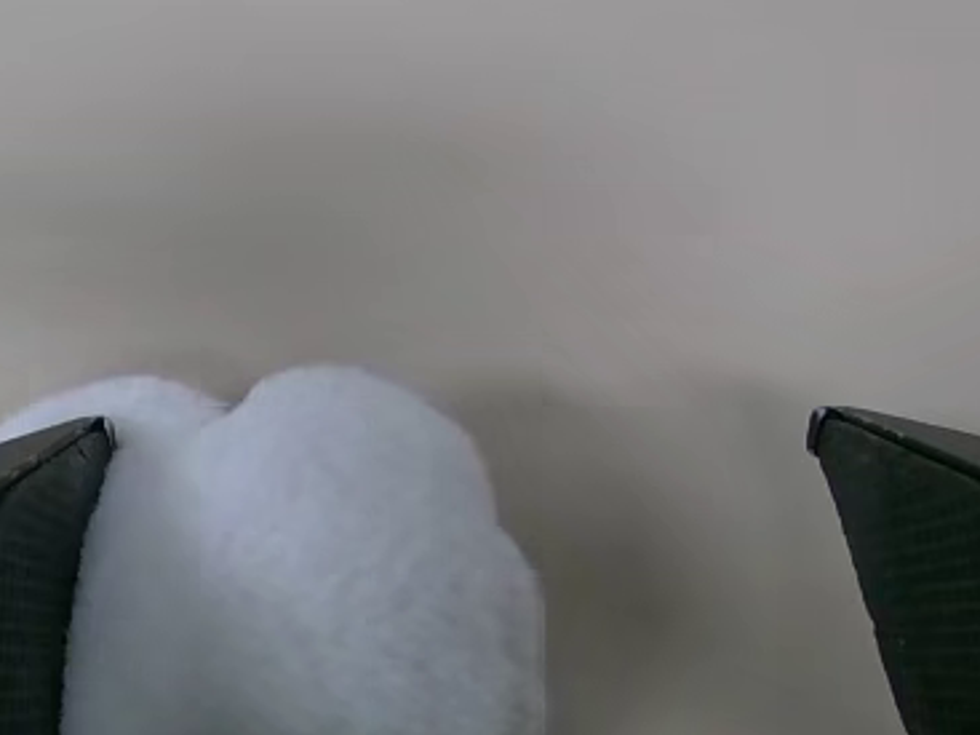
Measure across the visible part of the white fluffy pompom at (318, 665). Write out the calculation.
Real size ≈ 4.4 cm
Edges: (64, 692), (542, 642)
Size in pixels = √((542 − 64)² + (692 − 642)²) = 481 px
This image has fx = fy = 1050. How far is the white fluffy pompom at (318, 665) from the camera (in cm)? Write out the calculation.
Depth = focal length × real size / size in pixels = 1050 × 4.4 / 481 = 9.6 cm
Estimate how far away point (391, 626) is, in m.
0.092
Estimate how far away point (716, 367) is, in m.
0.129
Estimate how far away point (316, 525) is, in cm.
9.6
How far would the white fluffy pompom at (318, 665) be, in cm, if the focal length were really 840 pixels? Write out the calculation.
Depth = focal length × real size / size in pixels = 840 × 4.4 / 481 = 7.7 cm
